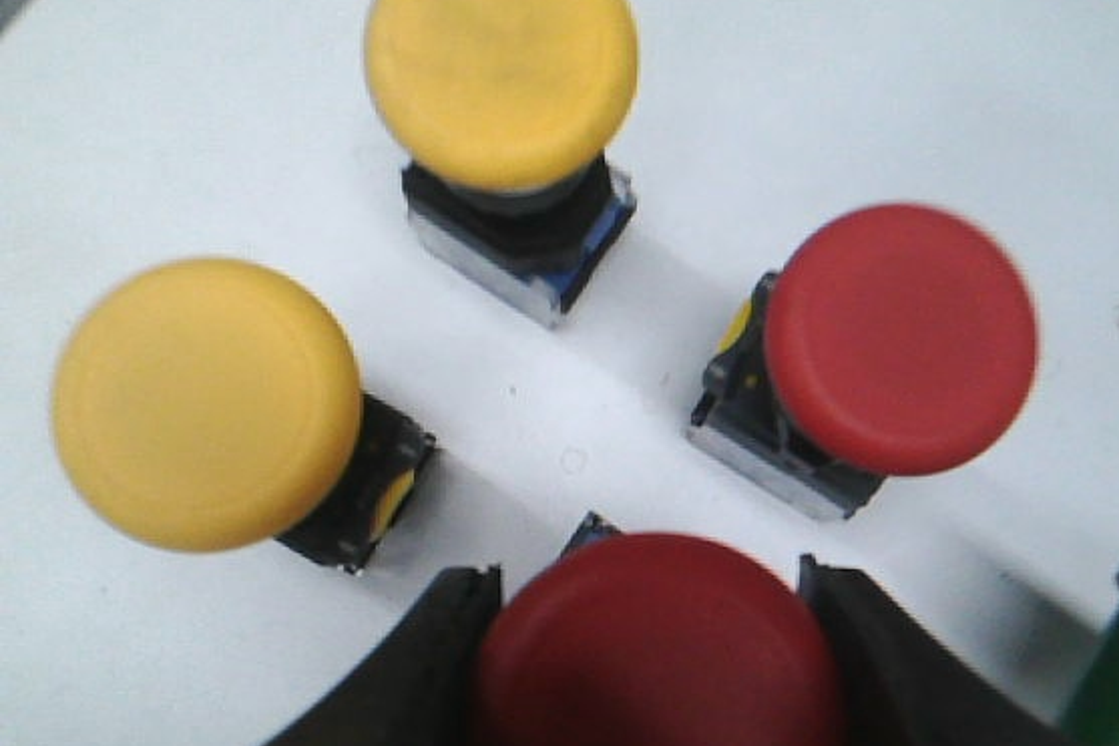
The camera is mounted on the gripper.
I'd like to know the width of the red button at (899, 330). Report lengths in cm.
Roughly 3.8 cm.
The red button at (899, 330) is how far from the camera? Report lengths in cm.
Somewhere near 13.7 cm.
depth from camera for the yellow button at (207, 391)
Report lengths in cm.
It's 12.7 cm away.
